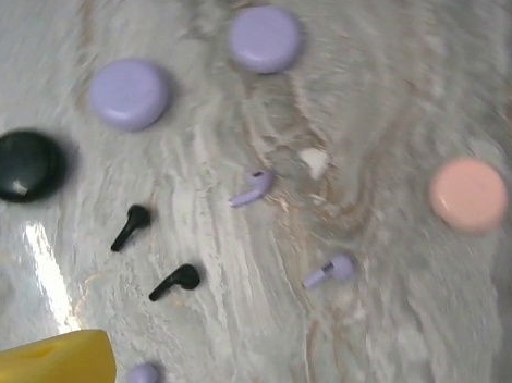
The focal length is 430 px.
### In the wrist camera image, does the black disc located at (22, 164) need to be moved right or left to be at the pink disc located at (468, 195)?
right

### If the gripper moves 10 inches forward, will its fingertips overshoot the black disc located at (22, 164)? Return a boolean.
true

